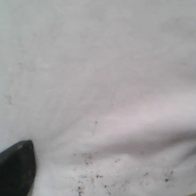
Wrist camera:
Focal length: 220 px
Looking at this frame, how far are the fingertips from the speckled hem seen at (x=122, y=176)? Reply in plain English. -> My estimate: 10mm.
